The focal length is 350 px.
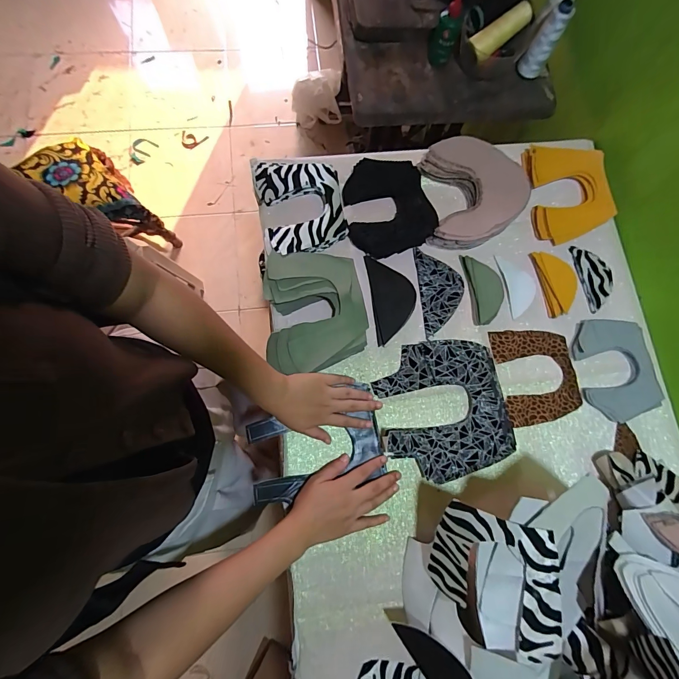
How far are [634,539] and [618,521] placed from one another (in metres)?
0.03

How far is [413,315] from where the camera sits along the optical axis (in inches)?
21.68

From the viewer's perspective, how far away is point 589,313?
1.854ft

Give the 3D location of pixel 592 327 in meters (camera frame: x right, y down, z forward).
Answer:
(0.398, -0.018, 0.550)

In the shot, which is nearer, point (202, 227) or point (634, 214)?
point (634, 214)

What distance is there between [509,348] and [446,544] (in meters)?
0.30

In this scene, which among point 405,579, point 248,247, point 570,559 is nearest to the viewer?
point 570,559

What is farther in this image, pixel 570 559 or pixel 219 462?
pixel 219 462

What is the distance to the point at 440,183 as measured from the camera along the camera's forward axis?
1.975ft

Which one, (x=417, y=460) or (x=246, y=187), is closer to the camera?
(x=417, y=460)

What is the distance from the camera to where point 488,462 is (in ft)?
1.64

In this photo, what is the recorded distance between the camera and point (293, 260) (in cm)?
53.6

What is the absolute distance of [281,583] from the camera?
3.718ft

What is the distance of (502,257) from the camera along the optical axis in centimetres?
57.6

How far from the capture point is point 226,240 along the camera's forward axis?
4.353 feet

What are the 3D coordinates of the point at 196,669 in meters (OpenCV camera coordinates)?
(-0.418, 0.966, 1.022)

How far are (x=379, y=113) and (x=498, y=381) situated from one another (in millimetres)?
517

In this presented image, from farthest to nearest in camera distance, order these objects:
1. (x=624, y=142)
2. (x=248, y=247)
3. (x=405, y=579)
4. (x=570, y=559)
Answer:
(x=248, y=247) → (x=624, y=142) → (x=405, y=579) → (x=570, y=559)

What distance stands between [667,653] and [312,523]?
1.148 ft

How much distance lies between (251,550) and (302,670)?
0.19m

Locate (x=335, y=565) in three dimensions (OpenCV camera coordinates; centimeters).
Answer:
(-0.5, 30.6, 47.4)

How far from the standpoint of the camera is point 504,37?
0.62 meters

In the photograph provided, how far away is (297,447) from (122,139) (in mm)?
1508
